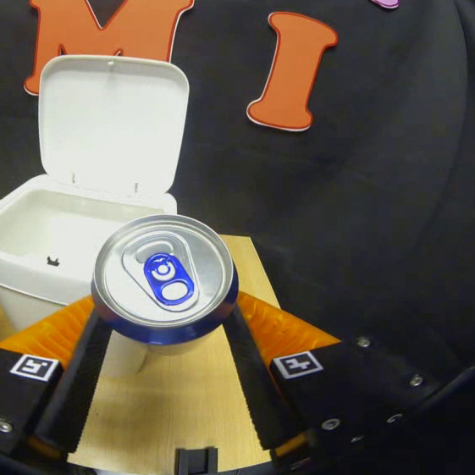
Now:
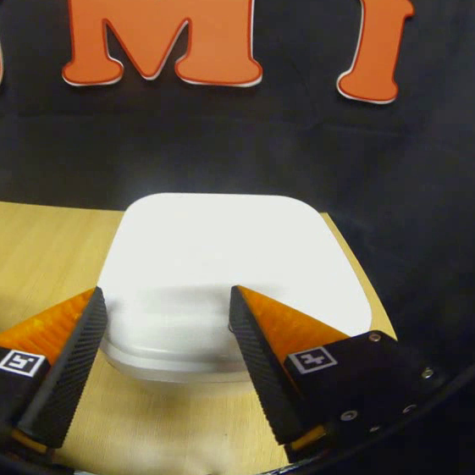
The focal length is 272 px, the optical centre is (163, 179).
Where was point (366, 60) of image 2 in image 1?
[277, 89]
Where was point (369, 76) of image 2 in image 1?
[280, 104]
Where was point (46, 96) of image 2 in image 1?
[9, 101]
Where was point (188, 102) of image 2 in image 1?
hidden
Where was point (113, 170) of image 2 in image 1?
hidden
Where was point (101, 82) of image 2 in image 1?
hidden
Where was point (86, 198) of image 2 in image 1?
hidden
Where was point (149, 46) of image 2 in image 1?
hidden
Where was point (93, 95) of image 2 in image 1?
hidden
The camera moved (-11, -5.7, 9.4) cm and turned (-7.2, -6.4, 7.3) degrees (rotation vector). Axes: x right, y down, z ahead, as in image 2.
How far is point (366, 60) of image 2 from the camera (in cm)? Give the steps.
Match in image 1: (277, 89)
Lens distortion: too large to triangulate
Depth by eye ≈ 34.6 cm
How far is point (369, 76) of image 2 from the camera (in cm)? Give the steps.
Match in image 1: (280, 104)
Lens distortion: too large to triangulate
Depth by eye ≈ 36.5 cm
